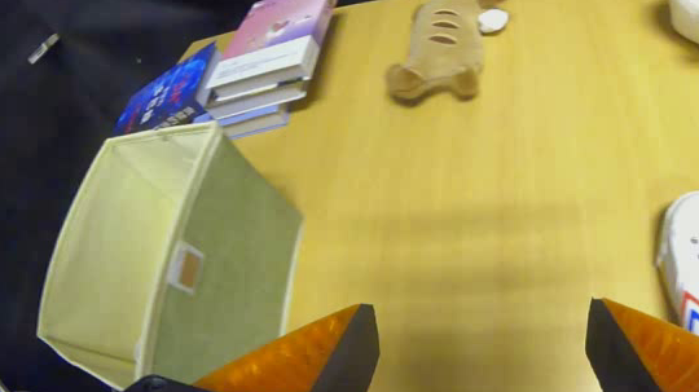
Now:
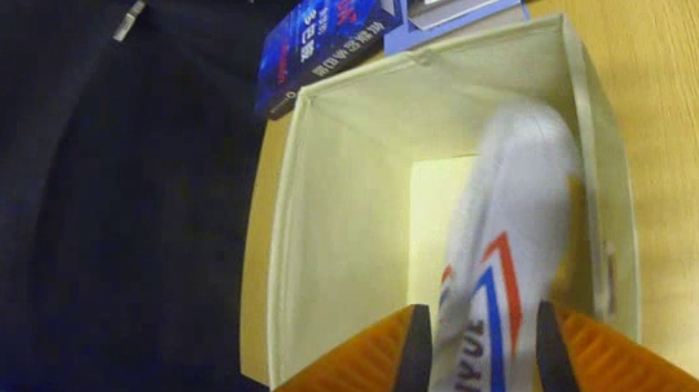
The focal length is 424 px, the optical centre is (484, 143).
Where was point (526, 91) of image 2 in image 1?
[209, 171]
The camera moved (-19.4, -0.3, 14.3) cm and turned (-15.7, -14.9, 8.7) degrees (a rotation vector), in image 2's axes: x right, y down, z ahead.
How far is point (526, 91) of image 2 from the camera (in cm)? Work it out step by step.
Match in image 1: (209, 171)
Lens distortion: too large to triangulate
Depth ≈ 26.4 cm
